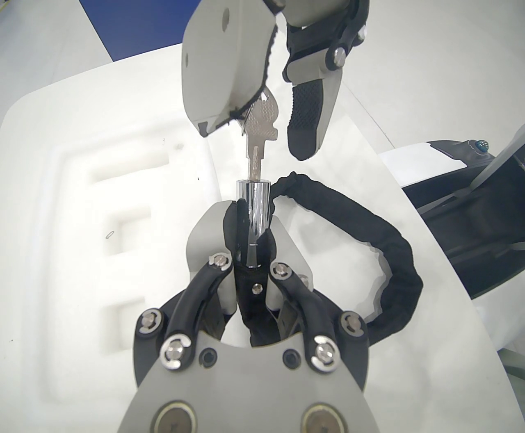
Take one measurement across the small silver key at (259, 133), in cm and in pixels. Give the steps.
True span ≈ 1.8 cm
Opposite edges: (243, 133), (277, 134)
Span in the image = √((277 - 243)² + (134 - 133)²) = 34 px
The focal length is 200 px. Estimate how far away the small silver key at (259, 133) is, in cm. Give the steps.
Depth = focal length · true span / span in the image = 200 · 1.8 / 34 = 10.6 cm
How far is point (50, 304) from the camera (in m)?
0.18
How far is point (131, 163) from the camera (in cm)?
23.8
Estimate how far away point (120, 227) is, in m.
0.21
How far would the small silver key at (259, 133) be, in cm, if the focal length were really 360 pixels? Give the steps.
Depth = focal length · true span / span in the image = 360 · 1.8 / 34 = 19.1 cm
